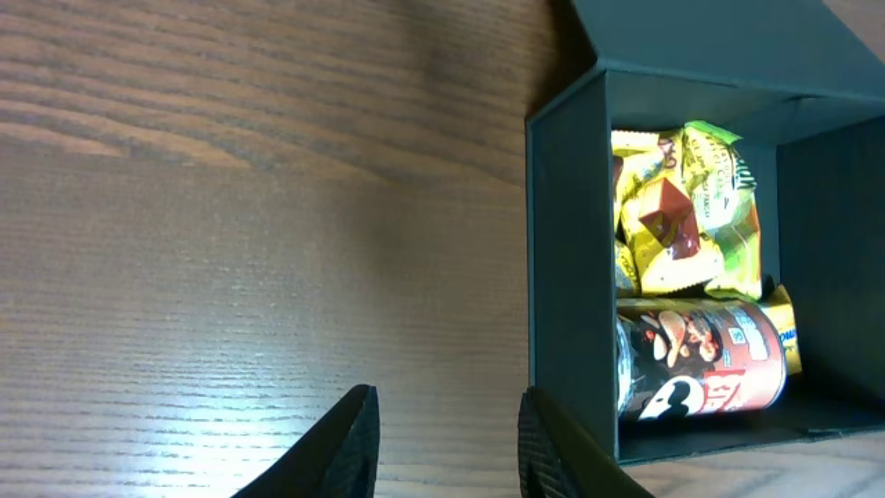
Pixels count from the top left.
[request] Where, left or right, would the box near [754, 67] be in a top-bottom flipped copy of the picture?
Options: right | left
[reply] right
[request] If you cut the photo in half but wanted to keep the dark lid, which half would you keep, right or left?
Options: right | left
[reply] right
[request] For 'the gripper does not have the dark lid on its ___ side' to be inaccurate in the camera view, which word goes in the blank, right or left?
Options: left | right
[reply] right
